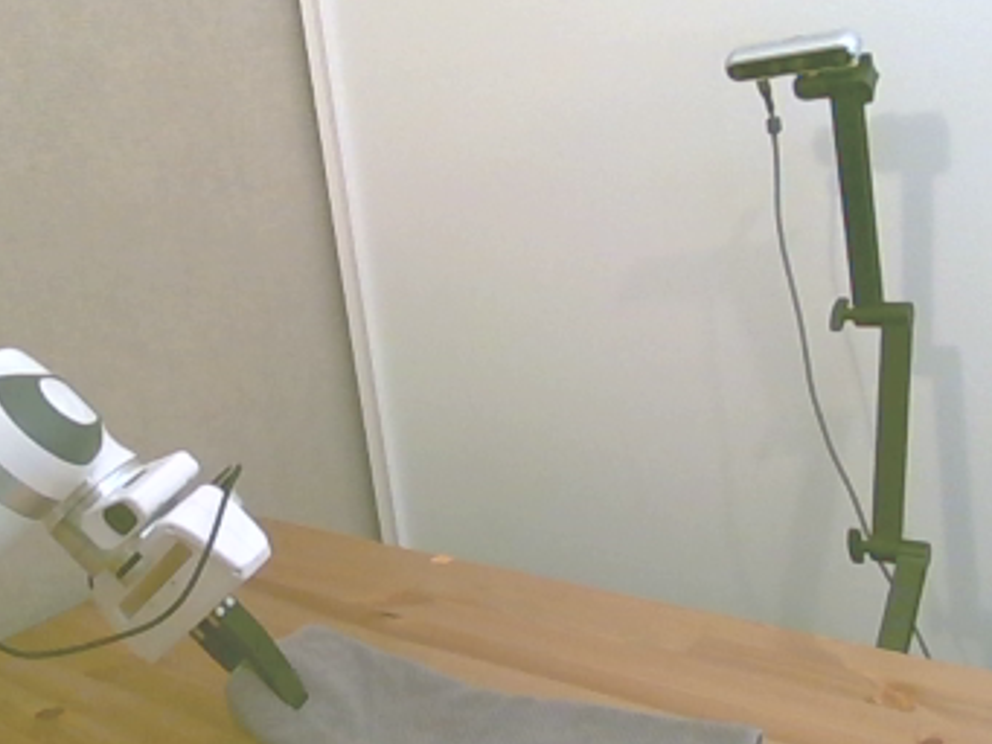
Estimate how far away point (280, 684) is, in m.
0.88
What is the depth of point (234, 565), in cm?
80.8
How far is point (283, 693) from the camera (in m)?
0.88
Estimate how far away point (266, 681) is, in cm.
87.7
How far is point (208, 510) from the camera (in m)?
0.82
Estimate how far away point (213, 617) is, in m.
0.87
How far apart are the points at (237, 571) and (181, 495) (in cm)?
7.0
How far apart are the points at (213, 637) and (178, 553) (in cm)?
8.4
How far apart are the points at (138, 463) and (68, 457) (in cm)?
10.9
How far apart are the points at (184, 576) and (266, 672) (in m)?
0.10
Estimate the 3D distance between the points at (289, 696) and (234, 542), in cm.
14.5
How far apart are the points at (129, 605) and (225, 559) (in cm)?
15.2
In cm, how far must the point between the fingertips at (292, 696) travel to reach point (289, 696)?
1.2
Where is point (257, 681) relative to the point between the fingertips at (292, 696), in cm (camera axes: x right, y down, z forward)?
-2.6, -1.3, -0.6
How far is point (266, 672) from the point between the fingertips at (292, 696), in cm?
3.4
